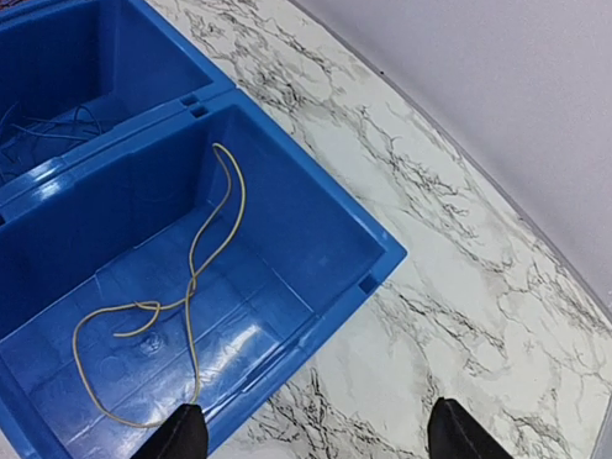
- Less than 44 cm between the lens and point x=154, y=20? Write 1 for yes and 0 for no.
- 1
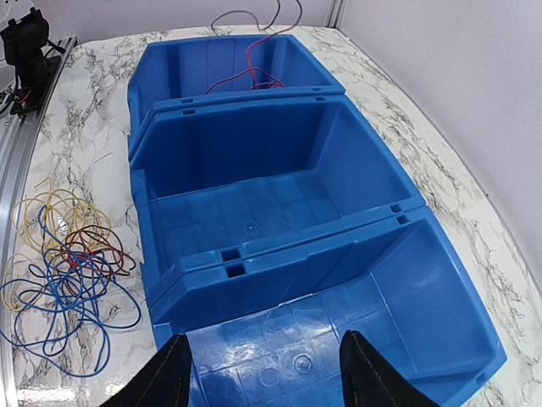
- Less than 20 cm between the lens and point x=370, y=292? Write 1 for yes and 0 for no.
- 0
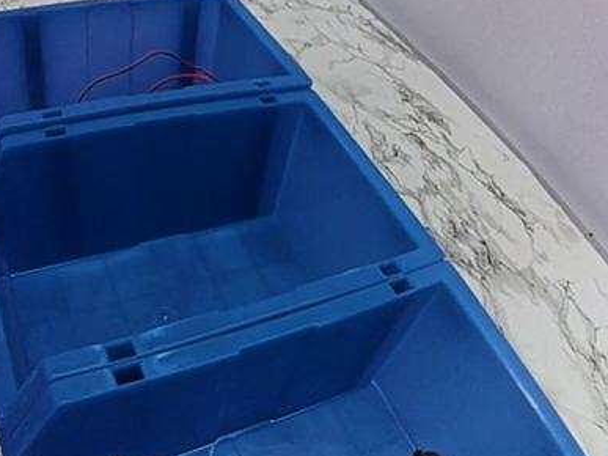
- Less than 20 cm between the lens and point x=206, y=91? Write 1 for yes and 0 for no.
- 0
